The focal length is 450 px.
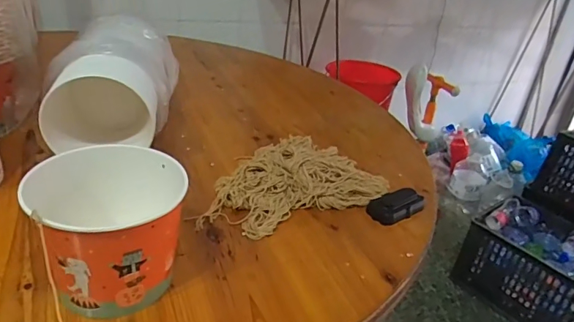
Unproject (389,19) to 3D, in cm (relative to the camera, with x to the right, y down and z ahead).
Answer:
(46.8, -64.9, 204.8)

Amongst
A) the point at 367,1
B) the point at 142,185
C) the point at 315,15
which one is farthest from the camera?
the point at 367,1

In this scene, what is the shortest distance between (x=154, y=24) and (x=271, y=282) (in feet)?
4.776

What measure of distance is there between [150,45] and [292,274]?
1.830 ft

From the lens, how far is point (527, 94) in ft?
8.229

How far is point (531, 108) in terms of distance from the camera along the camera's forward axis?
2546 mm

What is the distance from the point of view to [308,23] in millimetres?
1825

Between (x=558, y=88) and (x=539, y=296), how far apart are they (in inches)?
57.82

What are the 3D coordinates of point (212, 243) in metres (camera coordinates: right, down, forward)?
(-0.101, 0.112, 0.608)

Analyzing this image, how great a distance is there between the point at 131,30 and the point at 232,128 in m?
0.275

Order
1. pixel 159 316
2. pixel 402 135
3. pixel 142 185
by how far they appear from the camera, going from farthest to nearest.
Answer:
pixel 402 135 > pixel 142 185 > pixel 159 316

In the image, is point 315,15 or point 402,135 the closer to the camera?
point 402,135

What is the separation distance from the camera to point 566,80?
2453 mm

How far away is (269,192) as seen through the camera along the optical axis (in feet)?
2.243

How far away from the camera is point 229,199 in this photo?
678mm

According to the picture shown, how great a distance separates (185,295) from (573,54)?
2569 mm

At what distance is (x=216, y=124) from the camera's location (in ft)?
2.997

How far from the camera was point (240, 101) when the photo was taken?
106.0 centimetres

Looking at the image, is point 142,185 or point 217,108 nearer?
point 142,185

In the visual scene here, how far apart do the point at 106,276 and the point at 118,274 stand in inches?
0.46

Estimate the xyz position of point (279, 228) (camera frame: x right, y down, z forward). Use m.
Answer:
(-0.011, 0.099, 0.651)

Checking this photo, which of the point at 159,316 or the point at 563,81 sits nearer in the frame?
the point at 159,316

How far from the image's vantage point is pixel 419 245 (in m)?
0.657
